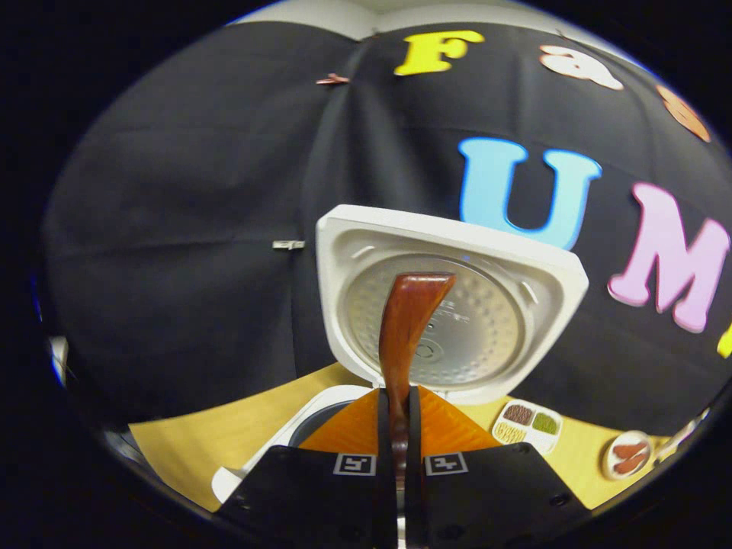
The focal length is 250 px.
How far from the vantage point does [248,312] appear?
895mm

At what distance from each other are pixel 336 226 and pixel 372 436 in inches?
6.97

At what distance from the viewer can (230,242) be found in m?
0.79

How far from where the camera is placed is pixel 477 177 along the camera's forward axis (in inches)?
18.21

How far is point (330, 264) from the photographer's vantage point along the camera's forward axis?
0.748ft

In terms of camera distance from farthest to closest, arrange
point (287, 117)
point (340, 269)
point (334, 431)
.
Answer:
point (287, 117)
point (340, 269)
point (334, 431)

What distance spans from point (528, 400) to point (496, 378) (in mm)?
486

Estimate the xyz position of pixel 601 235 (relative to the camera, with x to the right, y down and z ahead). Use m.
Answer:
(0.510, -0.106, 0.339)

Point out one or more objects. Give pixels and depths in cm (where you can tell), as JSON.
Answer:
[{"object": "small round plate", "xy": [629, 454]}, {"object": "lid", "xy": [489, 304], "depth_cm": 18.6}, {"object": "handle", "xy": [409, 328], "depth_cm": 10.4}]

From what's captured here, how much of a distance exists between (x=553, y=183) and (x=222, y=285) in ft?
3.55

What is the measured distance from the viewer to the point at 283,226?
0.72m

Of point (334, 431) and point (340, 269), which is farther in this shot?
point (340, 269)

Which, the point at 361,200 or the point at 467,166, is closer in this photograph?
the point at 467,166

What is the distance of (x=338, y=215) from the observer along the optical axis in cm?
20.7

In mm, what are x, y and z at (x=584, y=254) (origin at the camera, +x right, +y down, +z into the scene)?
(474, -56, 375)

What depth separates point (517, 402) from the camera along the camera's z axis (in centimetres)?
40.5

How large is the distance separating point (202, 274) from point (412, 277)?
0.89 meters

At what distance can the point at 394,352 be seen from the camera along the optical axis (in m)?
0.11
